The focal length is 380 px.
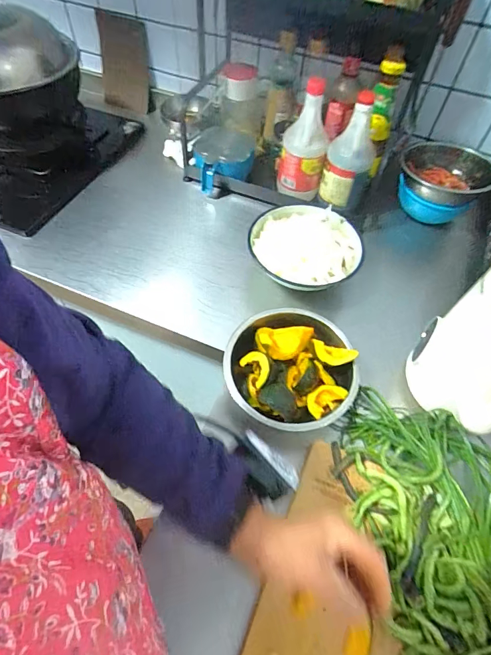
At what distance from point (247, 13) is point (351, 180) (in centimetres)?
39.4

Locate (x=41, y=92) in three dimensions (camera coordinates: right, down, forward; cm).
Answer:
(-40.7, -46.7, 75.1)

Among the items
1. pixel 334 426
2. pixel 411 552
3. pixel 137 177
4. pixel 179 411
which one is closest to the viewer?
pixel 179 411

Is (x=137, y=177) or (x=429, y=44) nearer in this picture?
(x=429, y=44)

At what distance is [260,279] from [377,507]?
16.02 inches

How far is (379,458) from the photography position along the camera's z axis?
1.662 ft

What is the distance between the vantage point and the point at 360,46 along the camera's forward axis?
2.344ft

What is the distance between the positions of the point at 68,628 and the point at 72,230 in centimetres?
74.6

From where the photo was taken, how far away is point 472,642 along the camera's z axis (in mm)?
387

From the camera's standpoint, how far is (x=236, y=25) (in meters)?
0.790

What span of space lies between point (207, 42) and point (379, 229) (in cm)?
60.0

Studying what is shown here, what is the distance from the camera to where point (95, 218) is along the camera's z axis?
2.620 ft

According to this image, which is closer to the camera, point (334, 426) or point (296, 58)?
point (334, 426)

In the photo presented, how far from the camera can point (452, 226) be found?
80.4cm

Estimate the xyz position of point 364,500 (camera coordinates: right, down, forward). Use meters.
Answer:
(0.143, 0.208, 0.453)

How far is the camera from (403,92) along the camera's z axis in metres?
0.676

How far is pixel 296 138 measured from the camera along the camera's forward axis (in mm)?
718

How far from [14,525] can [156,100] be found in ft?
3.648

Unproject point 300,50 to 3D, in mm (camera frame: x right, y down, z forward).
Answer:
(111, -558, 761)

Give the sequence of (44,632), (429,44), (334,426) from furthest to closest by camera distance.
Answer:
(429,44), (334,426), (44,632)

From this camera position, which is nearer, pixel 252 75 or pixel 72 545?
pixel 72 545

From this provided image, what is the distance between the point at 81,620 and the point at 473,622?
16.52 inches

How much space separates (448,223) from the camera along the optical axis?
801mm
